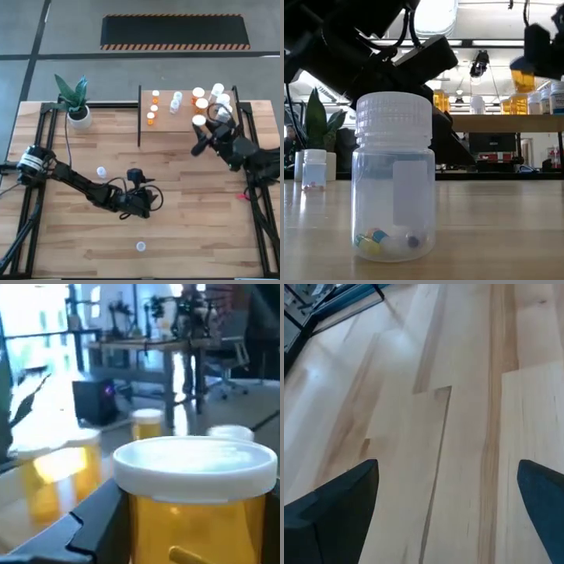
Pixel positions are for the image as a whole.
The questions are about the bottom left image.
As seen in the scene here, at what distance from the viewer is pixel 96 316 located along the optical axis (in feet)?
14.59

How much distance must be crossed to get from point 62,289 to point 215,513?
4.72 m

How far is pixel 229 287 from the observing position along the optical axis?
13.727 feet

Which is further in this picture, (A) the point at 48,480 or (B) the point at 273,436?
(B) the point at 273,436

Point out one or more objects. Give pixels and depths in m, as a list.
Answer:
- orange bottle (193, 526): 0.084 m

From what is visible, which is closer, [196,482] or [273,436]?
[196,482]

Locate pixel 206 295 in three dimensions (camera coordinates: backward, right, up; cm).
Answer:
(-401.7, 79.6, 150.5)

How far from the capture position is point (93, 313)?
14.596 feet

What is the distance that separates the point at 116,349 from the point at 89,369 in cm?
49.8

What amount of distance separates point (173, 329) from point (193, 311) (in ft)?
1.11

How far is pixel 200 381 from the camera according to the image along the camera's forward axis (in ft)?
13.12

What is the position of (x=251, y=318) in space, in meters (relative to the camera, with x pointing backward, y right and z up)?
(-4.178, 1.382, 1.312)

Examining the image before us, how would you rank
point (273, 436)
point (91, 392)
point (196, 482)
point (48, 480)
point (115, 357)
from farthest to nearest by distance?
point (115, 357) > point (91, 392) > point (273, 436) > point (48, 480) > point (196, 482)

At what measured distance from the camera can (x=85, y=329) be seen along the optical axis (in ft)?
14.59

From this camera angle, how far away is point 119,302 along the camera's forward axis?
439.9 centimetres

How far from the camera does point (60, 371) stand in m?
4.39

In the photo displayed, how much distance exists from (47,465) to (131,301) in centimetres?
441.8

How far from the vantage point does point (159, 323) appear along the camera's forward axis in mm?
3846
